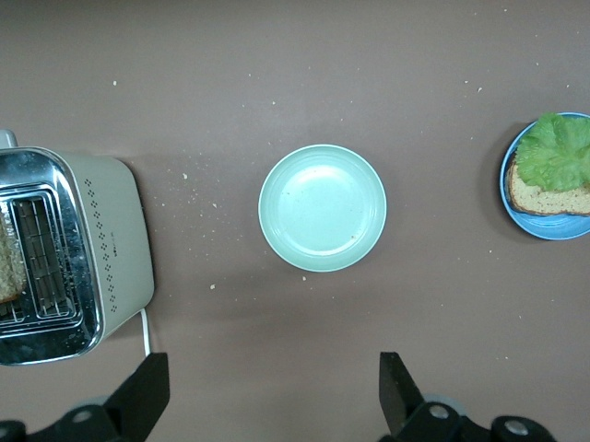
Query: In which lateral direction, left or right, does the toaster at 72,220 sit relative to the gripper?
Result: left
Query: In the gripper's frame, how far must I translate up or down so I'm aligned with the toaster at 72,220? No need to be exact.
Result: 5 centimeters up
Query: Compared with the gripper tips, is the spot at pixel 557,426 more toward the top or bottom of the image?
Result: bottom
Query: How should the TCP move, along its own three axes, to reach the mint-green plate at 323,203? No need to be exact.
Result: 5 centimeters right, then 6 centimeters up, then 41 centimeters forward
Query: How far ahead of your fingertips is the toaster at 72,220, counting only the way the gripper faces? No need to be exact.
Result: 24 centimeters
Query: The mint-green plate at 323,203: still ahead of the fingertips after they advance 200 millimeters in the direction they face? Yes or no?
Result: yes
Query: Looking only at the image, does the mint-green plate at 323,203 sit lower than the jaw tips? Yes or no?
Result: no
